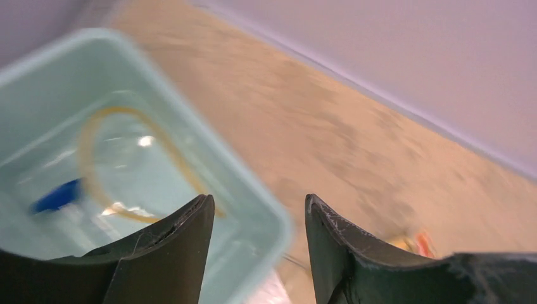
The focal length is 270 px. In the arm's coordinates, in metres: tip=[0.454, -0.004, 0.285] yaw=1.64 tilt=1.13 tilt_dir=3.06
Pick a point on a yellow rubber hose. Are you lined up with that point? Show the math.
Yellow rubber hose: pixel (92, 186)
Spot straight below the gripper: (207, 219)
Error right in the image: about -0.152 m
Error up in the image: about 0.039 m
Image right, in the arm's axes = (cos(yaw), sin(yaw)) = (cos(1.64), sin(1.64)) = (-0.069, 0.998)
Image up, in the arm's axes = (-sin(yaw), cos(yaw)) = (-0.998, -0.069)
Move = error right * image right + error up * image up = -0.152 * (-0.069, 0.998) + 0.039 * (-0.998, -0.069) = (-0.028, -0.154) m
New position = tip + move = (0.454, -0.004) + (-0.028, -0.154) = (0.426, -0.158) m
Distance to move = sqrt((-0.028)^2 + (-0.154)^2) = 0.157 m
Lined up (within 0.02 m)? 0.157 >= 0.02, so no
